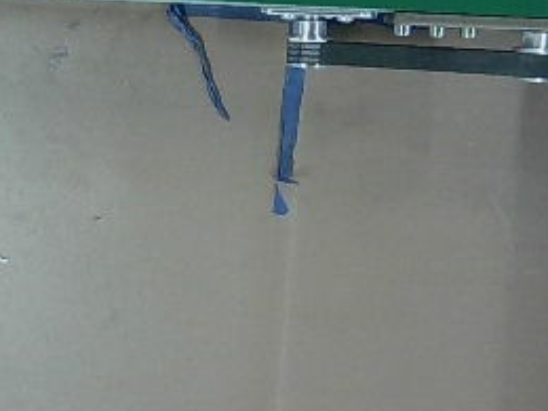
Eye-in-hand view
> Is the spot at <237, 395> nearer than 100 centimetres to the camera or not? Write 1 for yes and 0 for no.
1
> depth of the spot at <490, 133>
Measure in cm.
I'd say 49.6 centimetres.
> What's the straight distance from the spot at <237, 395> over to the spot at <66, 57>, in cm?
That's roughly 19.2 centimetres.
